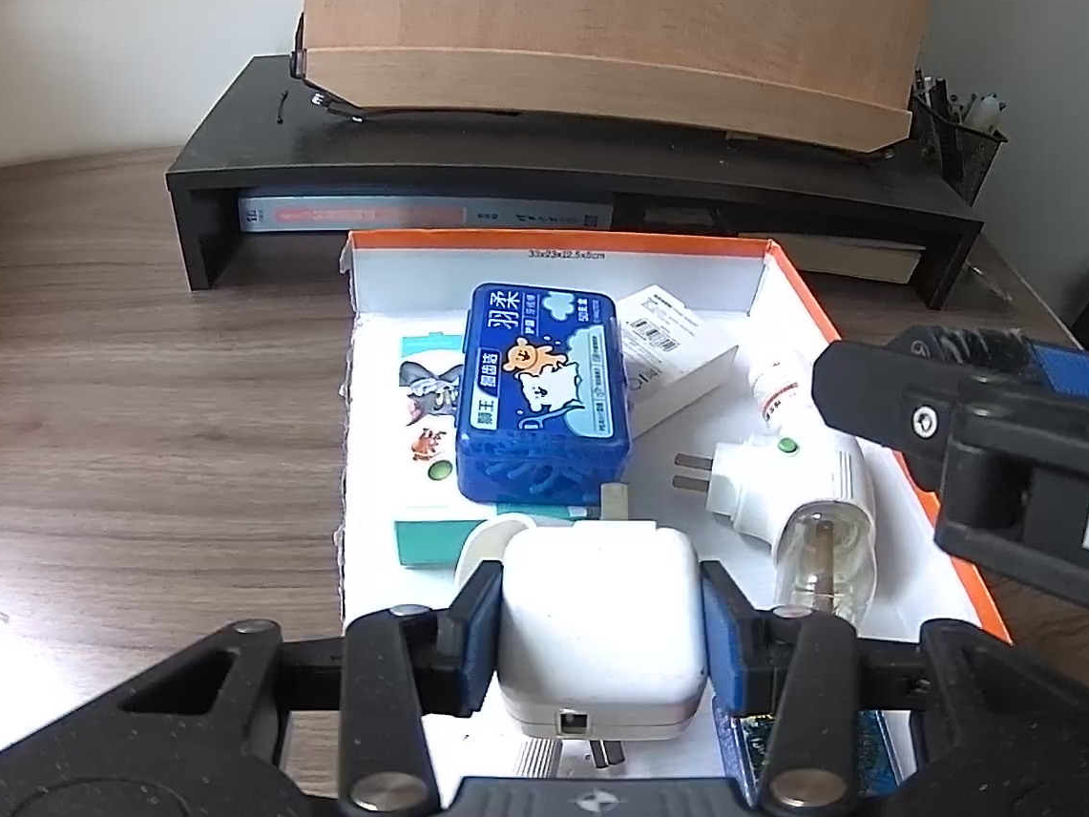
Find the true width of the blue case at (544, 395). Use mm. Just about 57 mm.
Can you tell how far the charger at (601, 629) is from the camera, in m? It's 0.126 m away.
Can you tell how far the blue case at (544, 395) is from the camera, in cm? 24.6 cm from the camera.
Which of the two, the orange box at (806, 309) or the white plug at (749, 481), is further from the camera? It's the orange box.
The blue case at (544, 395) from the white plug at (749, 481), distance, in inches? Looks like 3.4 in.
